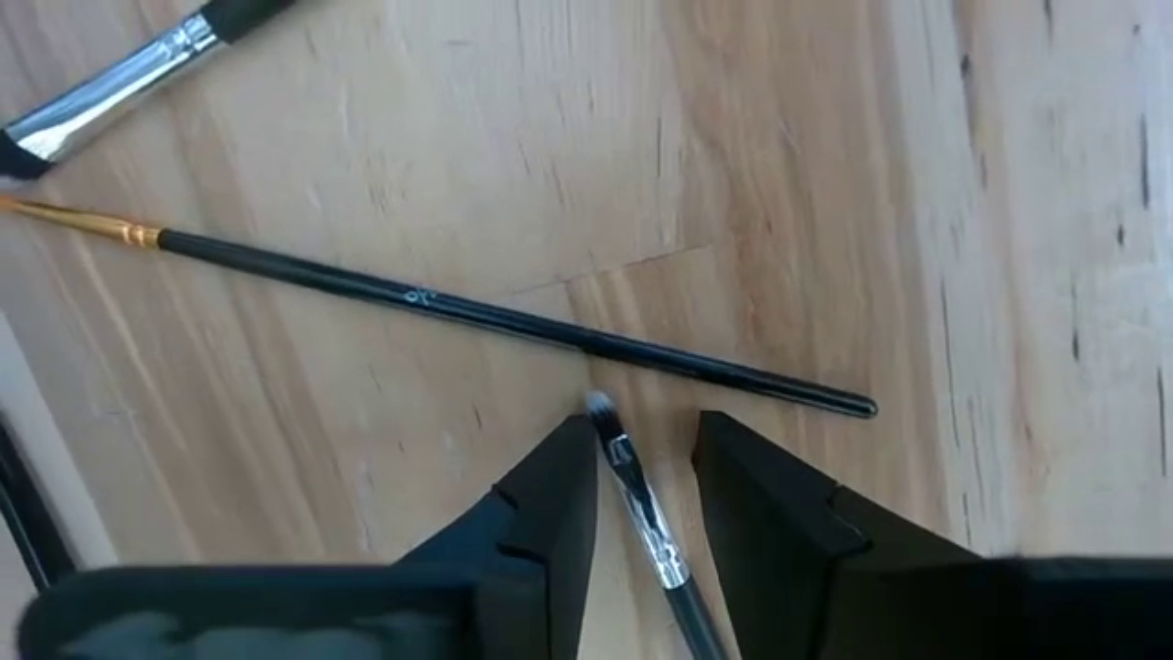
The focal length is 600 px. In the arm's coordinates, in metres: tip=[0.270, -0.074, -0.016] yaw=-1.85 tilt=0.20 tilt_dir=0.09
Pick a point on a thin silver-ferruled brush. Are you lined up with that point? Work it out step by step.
Thin silver-ferruled brush: at (640, 505)
Where the gripper would land: (654, 431)
Error right in the image ≈ -0.002 m
Error up in the image ≈ -0.014 m
Image right, in the arm's axes = (cos(yaw), sin(yaw)) = (cos(-1.85), sin(-1.85)) = (-0.276, -0.961)
Image up, in the arm's axes = (-sin(yaw), cos(yaw)) = (0.961, -0.276)
Move = error right * image right + error up * image up = -0.002 * (-0.276, -0.961) + (-0.014) * (0.961, -0.276) = (-0.013, 0.006) m
Goal = tip + move = (0.270, -0.074) + (-0.013, 0.006) = (0.257, -0.068) m
Distance to move = sqrt((-0.013)^2 + 0.006^2) = 0.014 m
Lined up (within 0.02 m)? 0.014 < 0.02, so yes
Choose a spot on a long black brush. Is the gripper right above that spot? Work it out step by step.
Long black brush: at (492, 319)
Where the gripper would land: (654, 431)
Error right in the image ≈ -0.029 m
Error up in the image ≈ 0.021 m
Image right, in the arm's axes = (cos(yaw), sin(yaw)) = (cos(-1.85), sin(-1.85)) = (-0.276, -0.961)
Image up, in the arm's axes = (-sin(yaw), cos(yaw)) = (0.961, -0.276)
Move = error right * image right + error up * image up = -0.029 * (-0.276, -0.961) + 0.021 * (0.961, -0.276) = (0.028, 0.022) m
Goal = tip + move = (0.270, -0.074) + (0.028, 0.022) = (0.298, -0.052) m
Distance to move = sqrt(0.028^2 + 0.022^2) = 0.036 m
Lined up (within 0.02 m)? 0.036 >= 0.02, so no
